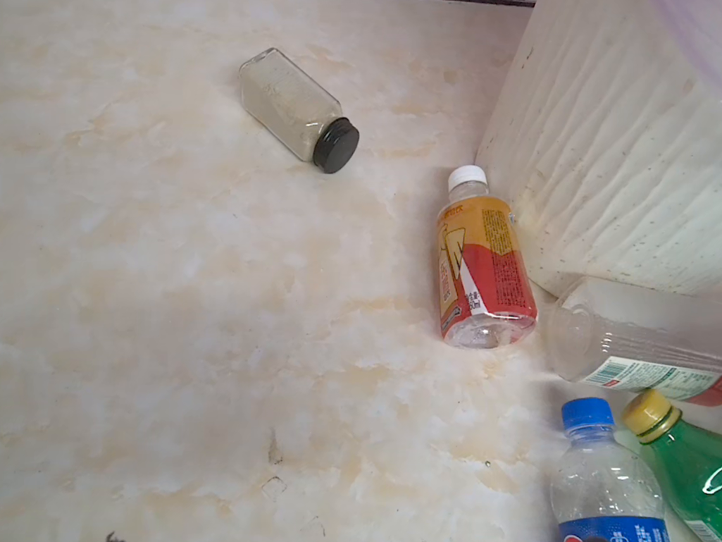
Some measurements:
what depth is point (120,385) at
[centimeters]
about 29.6 cm
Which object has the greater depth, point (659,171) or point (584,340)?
point (584,340)
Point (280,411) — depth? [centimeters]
about 30.4 cm
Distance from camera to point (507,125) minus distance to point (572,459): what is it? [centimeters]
about 7.4 cm
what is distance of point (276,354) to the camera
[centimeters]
about 32.1 cm
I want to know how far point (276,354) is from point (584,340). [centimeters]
about 20.3 cm
